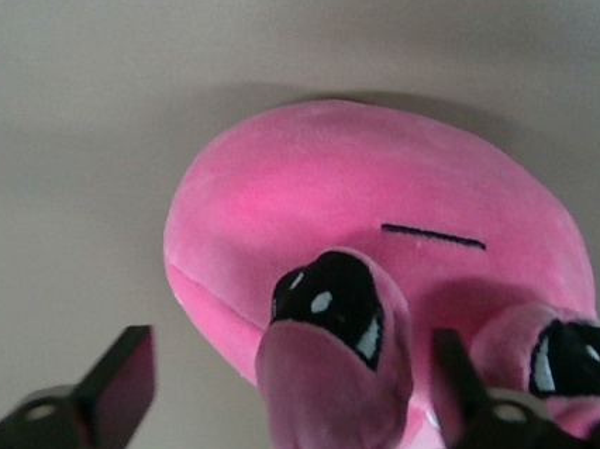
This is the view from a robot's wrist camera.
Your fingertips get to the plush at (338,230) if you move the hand 1.4 cm right, 4.0 cm up and 0.8 cm forward.
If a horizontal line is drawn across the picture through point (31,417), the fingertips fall above it.
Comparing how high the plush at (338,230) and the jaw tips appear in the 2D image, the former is higher.
